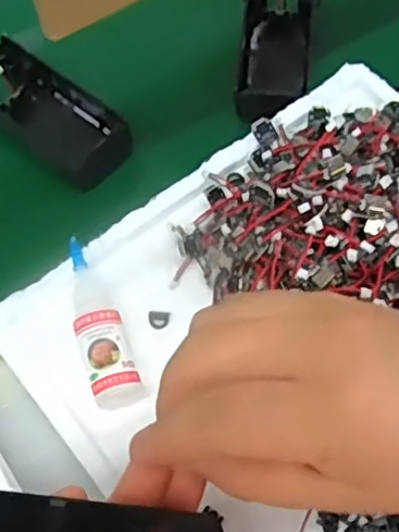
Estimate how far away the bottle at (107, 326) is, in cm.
31.7
